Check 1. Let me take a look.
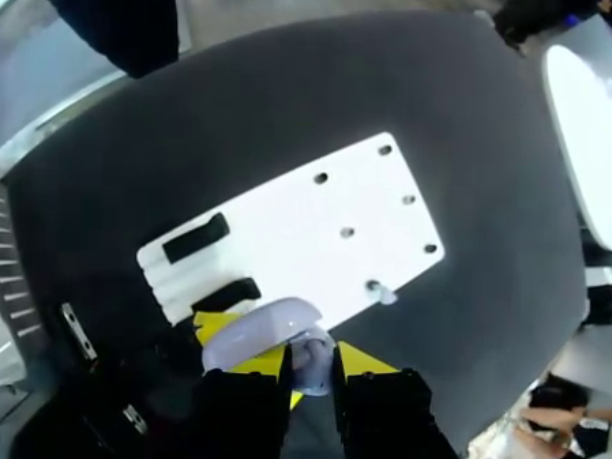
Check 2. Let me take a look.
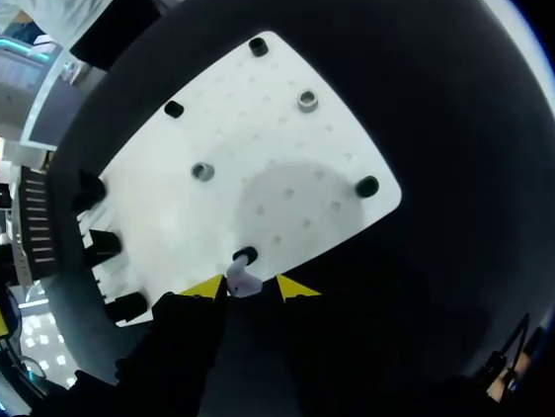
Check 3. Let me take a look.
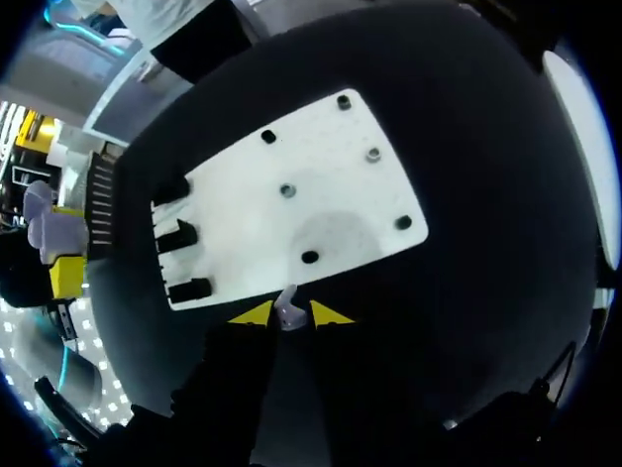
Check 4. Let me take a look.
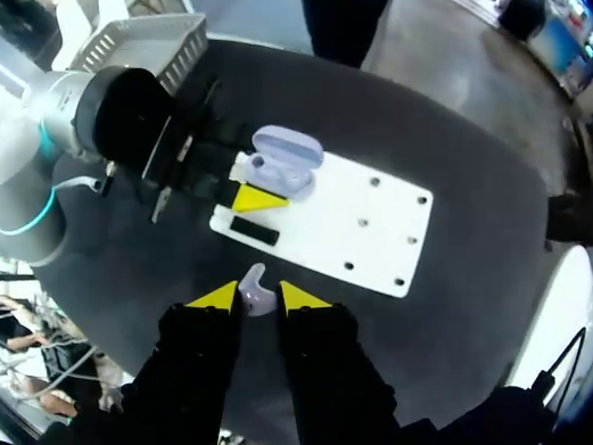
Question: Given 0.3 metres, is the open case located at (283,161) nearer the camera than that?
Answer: Yes

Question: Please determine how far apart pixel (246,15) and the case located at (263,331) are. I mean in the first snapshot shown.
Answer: 1.409 metres

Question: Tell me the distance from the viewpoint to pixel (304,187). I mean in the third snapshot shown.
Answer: 0.179 metres

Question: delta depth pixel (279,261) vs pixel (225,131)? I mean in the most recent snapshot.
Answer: 0.150 metres

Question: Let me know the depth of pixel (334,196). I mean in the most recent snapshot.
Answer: 0.322 metres

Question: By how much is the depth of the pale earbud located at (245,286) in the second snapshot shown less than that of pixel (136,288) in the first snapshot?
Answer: 0.153 metres

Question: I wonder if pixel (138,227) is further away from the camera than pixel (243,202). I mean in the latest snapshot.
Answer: Yes

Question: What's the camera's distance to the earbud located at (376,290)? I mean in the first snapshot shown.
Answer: 0.274 metres

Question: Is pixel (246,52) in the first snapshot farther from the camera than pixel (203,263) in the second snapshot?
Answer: Yes

